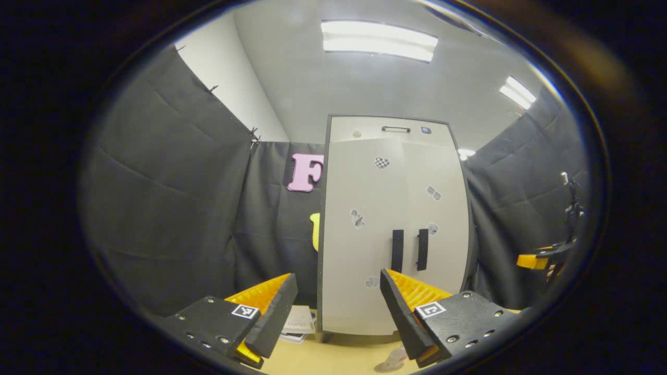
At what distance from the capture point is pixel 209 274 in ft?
2.027

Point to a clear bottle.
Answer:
[392, 359]

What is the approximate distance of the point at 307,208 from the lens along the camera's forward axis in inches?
39.96

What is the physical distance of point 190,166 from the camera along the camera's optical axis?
2.151 ft

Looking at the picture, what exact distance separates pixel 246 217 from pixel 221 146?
1.880 feet

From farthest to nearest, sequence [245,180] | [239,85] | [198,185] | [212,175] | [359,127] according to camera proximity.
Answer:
[239,85] → [245,180] → [212,175] → [198,185] → [359,127]

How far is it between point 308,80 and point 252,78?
2.521 feet

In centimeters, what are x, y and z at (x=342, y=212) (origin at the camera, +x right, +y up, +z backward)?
(2.2, -6.1, -40.3)

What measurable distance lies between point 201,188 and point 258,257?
559 mm

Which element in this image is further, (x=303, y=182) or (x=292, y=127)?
(x=292, y=127)

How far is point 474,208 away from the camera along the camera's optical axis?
427mm

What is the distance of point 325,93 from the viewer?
6.129ft

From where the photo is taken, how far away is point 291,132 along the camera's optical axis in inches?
107.34

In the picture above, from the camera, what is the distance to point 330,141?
1.568 feet

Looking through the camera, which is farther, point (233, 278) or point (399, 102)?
point (399, 102)

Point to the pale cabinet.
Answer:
(396, 219)

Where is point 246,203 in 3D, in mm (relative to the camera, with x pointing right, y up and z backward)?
(-555, -96, -960)

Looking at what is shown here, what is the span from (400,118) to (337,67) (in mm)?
1673

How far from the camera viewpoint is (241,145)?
3.609 ft
